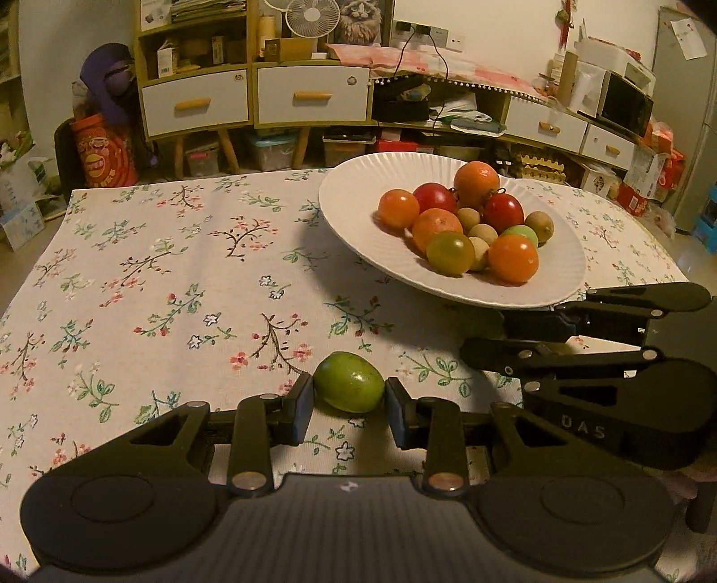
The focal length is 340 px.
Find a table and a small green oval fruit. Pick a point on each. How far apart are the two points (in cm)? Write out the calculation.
Table: at (135, 278), depth ≈ 21.0 cm
Small green oval fruit: at (348, 388), depth ≈ 14.2 cm
Offset in the image plane ≈ 16.7 cm
Depth offset = 21.0 − 14.2 = 6.8 cm
Total distance = √(offset in the image plane² + depth offset²) = √(16.7² + 6.8²) = 18.0 cm
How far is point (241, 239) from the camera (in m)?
0.25
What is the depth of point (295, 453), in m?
0.14
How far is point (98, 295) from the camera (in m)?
0.20
